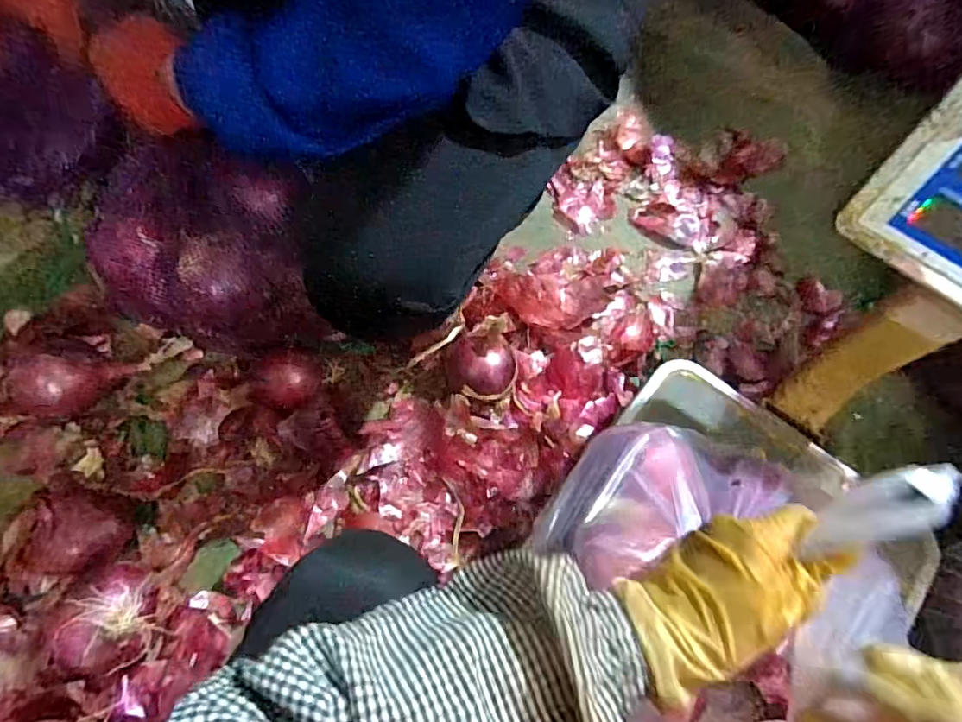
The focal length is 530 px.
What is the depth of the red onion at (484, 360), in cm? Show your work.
Opposite edges: (445, 364), (515, 364)
Physical size ≈ 8.1 cm
Size in the image = 515 - 445 = 70 px
Distance from the camera = focal length * physical size / size in the image = 530 * 8.1 / 70 = 61.3 cm
